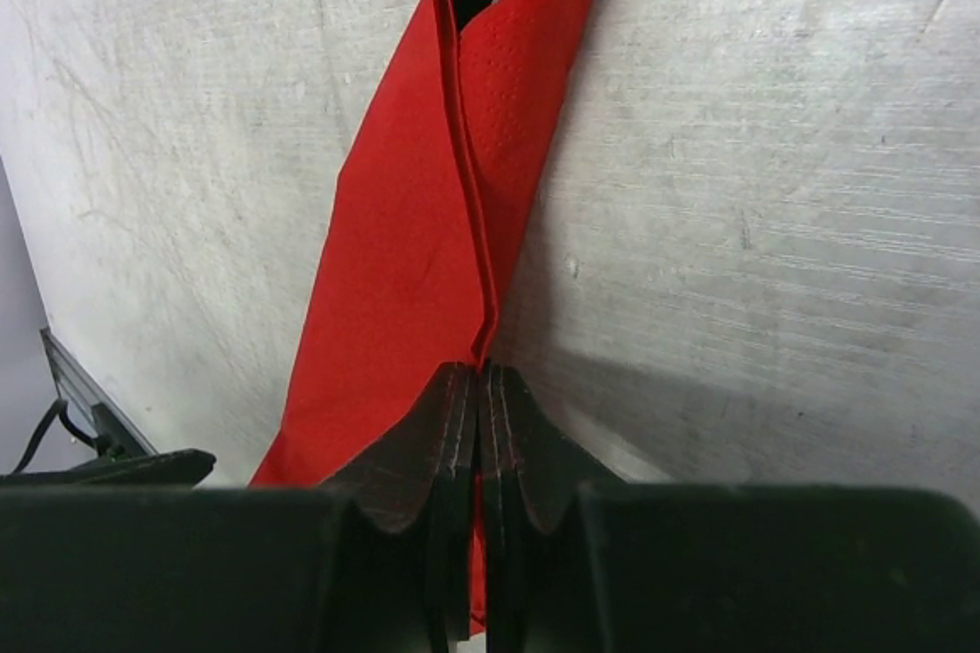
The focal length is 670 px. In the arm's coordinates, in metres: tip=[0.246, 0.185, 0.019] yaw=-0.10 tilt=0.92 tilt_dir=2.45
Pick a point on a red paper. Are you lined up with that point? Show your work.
Red paper: pixel (440, 173)
Going straight down, the gripper lands at: (520, 344)
Gap right in the picture ≈ -0.011 m
Gap up in the picture ≈ 0.042 m
Picture right, in the arm's axes = (cos(yaw), sin(yaw)) = (cos(-0.10), sin(-0.10)) = (0.995, -0.100)
Picture up, in the arm's axes = (-sin(yaw), cos(yaw)) = (0.100, 0.995)
Move = gap right * picture right + gap up * picture up = -0.011 * (0.995, -0.100) + 0.042 * (0.100, 0.995) = (-0.007, 0.043) m
New position = tip + move = (0.246, 0.185) + (-0.007, 0.043) = (0.239, 0.228) m
Length of the move = sqrt((-0.007)^2 + 0.043^2) = 0.044 m
Lined up (within 0.02 m)? 0.044 >= 0.02, so no
